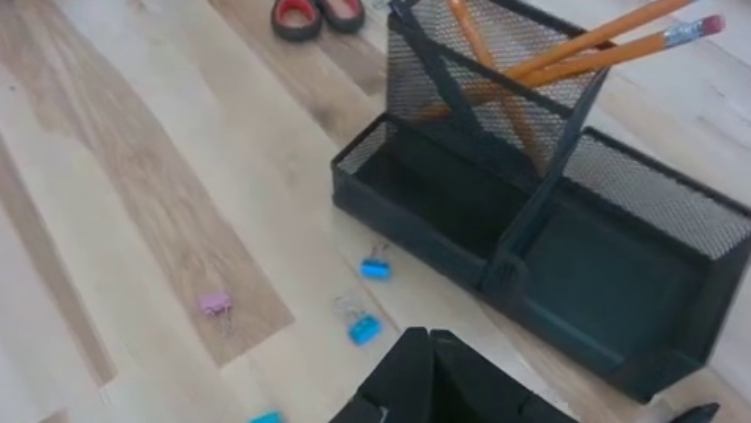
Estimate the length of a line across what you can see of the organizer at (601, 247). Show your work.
Real size: about 21.2 cm
Opposite edges: (389, 85), (728, 306)
Size in the image = sqrt((728 - 389)^2 + (306 - 85)^2) = 405 px
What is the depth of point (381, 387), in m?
0.076
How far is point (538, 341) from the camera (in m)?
0.276
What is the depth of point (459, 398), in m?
0.076
